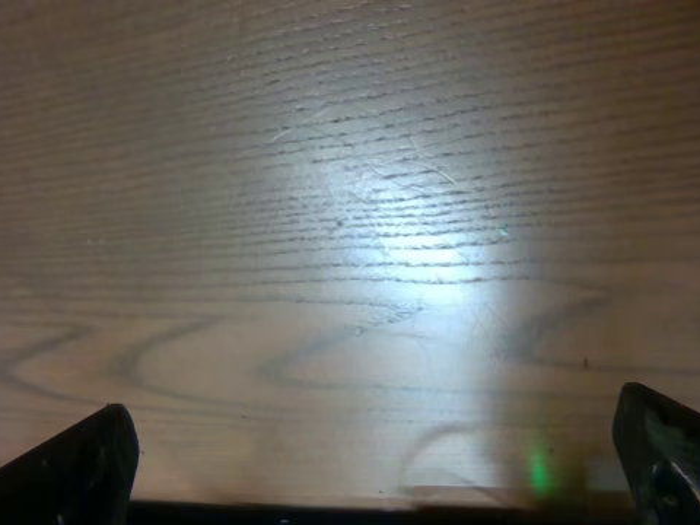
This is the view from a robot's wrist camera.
> What's the camera depth reading for pixel x=321, y=317 in cm?
24.4 cm
> Estimate how far from the lens pixel x=477, y=139 is. I need it in cm.
17.7 cm
> In terms of distance to the camera, which is greater: pixel x=346, y=374 or pixel x=267, y=250?
Pixel x=346, y=374
> Give me the depth of pixel x=576, y=25. I need it in cm.
15.0 cm
